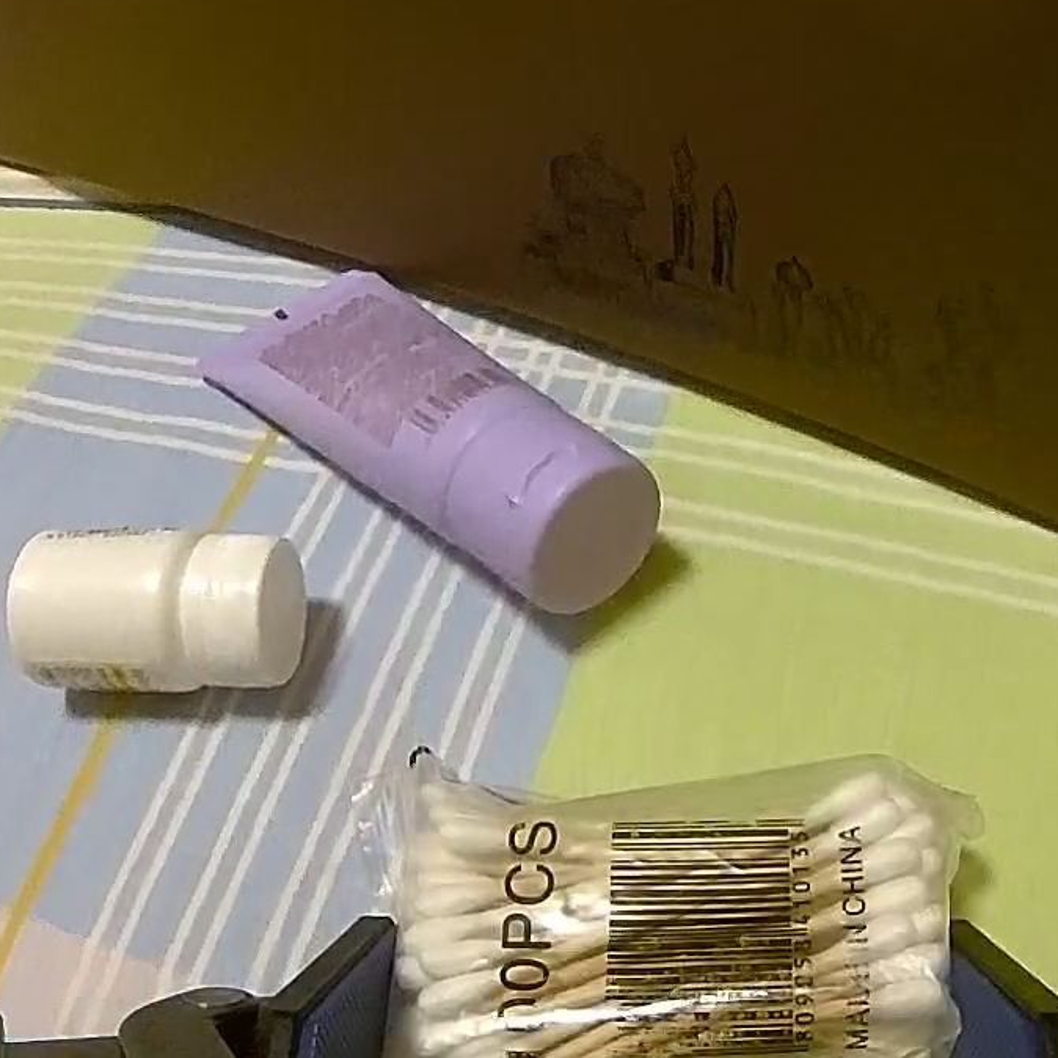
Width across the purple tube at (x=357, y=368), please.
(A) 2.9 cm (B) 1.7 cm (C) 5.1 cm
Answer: (A)
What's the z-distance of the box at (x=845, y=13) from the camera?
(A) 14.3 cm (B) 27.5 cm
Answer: (A)
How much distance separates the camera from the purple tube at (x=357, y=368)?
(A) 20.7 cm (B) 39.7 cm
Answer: (A)
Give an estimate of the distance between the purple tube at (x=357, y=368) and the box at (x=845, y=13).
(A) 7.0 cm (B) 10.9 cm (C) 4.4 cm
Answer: (B)
